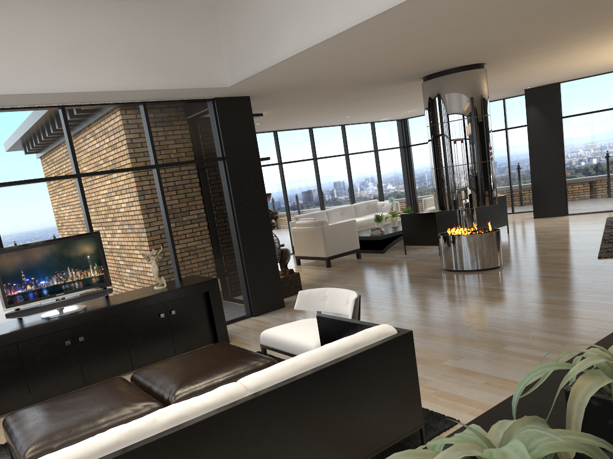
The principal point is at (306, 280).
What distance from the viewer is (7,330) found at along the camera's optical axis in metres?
4.67

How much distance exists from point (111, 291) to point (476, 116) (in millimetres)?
5037

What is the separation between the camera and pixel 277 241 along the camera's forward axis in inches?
300

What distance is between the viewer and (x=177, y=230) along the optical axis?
6.22 m

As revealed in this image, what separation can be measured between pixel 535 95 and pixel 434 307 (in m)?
7.29

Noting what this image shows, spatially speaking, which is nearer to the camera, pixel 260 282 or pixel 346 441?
pixel 346 441

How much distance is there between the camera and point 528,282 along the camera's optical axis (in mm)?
6365

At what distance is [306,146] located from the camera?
12081 mm

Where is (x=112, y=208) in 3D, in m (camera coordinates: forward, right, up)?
(5.76, -2.12, 0.78)

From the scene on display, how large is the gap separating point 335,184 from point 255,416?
10.8 meters

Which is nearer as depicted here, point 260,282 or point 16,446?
point 16,446

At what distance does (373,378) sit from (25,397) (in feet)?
11.6

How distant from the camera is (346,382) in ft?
8.60

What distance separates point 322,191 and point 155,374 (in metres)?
9.26

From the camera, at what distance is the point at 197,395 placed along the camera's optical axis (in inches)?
133

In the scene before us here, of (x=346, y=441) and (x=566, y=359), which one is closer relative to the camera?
(x=346, y=441)

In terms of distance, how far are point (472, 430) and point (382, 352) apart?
2021 millimetres

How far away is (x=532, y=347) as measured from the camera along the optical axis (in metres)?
4.36

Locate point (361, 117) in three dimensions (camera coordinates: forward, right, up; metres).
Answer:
(11.60, 1.22, 3.57)

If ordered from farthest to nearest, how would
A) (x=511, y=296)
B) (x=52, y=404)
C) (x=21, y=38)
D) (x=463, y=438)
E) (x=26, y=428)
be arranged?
(x=511, y=296) > (x=21, y=38) > (x=52, y=404) > (x=26, y=428) > (x=463, y=438)

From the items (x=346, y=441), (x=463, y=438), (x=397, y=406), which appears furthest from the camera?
(x=397, y=406)

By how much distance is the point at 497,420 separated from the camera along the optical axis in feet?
3.79

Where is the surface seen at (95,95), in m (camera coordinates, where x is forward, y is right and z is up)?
(5.13, -2.05, 1.80)
